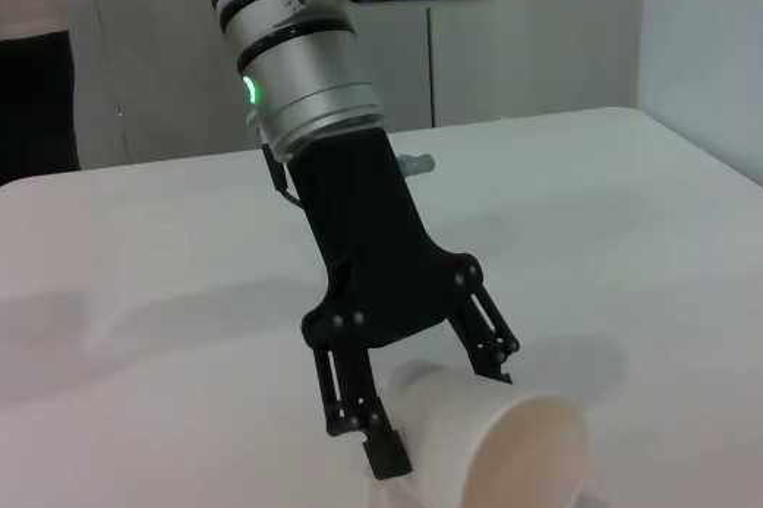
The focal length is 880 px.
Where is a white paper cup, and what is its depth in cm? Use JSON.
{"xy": [492, 422], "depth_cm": 37.7}
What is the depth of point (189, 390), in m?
0.55
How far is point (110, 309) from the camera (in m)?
0.64
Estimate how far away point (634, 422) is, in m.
0.51
